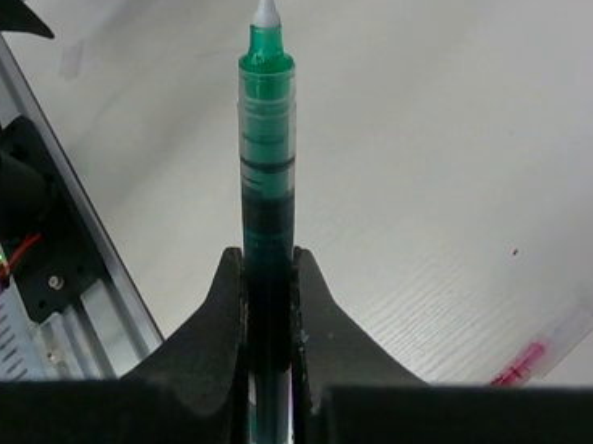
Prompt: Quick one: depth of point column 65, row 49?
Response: About 586 mm.

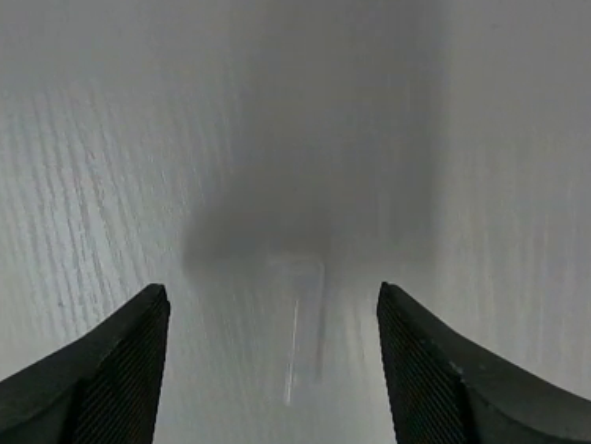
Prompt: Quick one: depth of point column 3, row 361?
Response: About 172 mm.

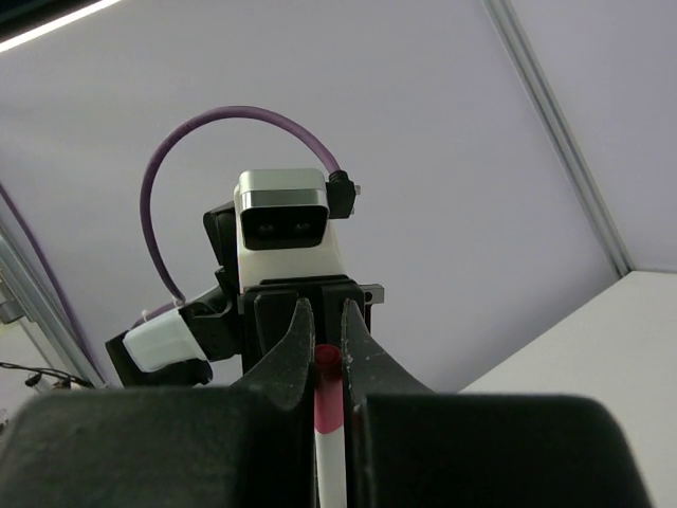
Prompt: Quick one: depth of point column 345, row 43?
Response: About 777 mm.

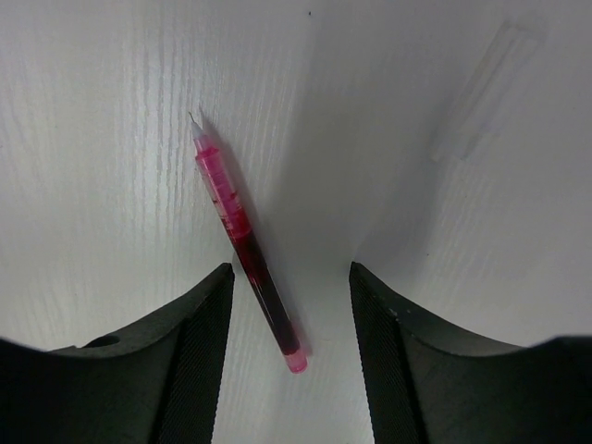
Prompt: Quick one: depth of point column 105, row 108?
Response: About 129 mm.

